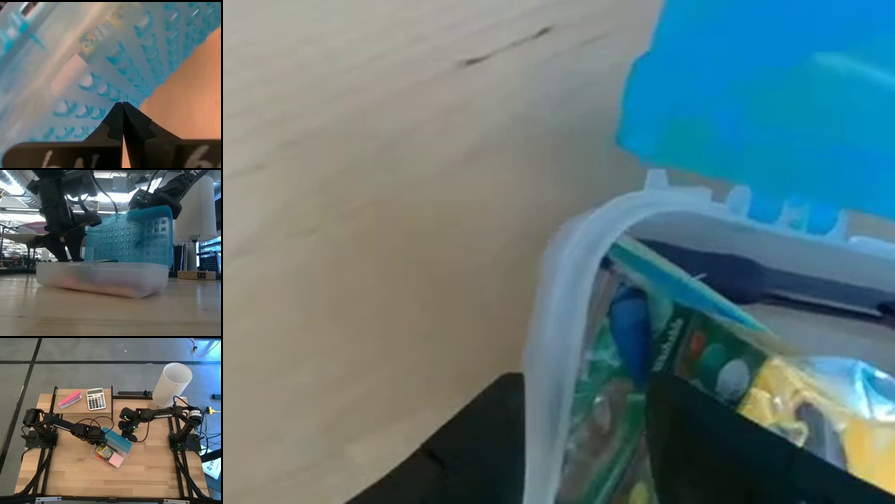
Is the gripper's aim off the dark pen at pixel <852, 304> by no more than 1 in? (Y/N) N
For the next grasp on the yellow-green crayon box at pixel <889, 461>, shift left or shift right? right
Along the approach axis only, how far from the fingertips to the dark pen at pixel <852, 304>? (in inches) 1.6
